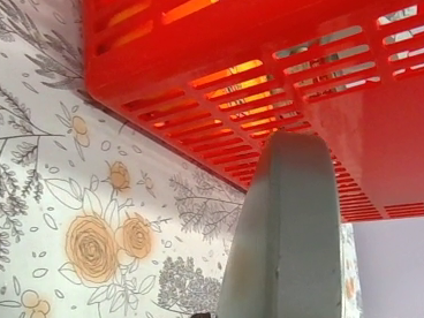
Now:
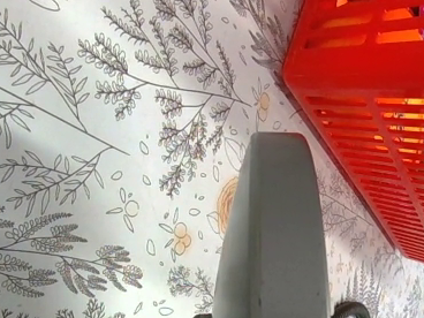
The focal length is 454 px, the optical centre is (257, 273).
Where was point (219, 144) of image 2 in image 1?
[40, 189]
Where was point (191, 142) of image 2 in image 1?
[1, 198]
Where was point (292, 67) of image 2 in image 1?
[92, 79]
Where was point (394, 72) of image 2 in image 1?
[193, 48]
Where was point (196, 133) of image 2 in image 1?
[3, 186]
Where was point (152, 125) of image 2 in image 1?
out of view
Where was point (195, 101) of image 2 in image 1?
out of view
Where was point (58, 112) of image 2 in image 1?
out of view
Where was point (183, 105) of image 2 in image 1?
out of view
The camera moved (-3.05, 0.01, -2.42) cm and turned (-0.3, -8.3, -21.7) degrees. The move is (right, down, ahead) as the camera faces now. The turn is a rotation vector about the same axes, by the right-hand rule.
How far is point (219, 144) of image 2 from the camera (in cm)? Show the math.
In image 1: (40, 189)
Lens distortion: small
Corrected for the turn = (40, 189) rotated by (0.3, 8.3, 21.7) degrees = (158, 132)
Disparity in x = 158 − 219 = -61 px
Pixels from centre = 158 − 257 = -99 px
Depth = (focal length × move right − pixels from centre × move ahead) ÷ disparity = (454 × (-3.05) − (-99) × (-2.42)) ÷ (-61) = (-1384.7 − 239.58) ÷ (-61) = -1624.28 ÷ (-61) = 26.6 cm
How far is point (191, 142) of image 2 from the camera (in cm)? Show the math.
In image 1: (1, 198)
Lens distortion: small
Corrected for the turn = (1, 198) rotated by (0.3, 8.3, 21.7) degrees = (122, 128)
Disparity in x = 122 − 191 = -69 px
Pixels from centre = 122 − 257 = -135 px
Depth = (focal length × move right − pixels from centre × move ahead) ÷ disparity = (454 × (-3.05) − (-135) × (-2.42)) ÷ (-69) = (-1384.7 − 326.7) ÷ (-69) = -1711.4 ÷ (-69) = 24.8 cm
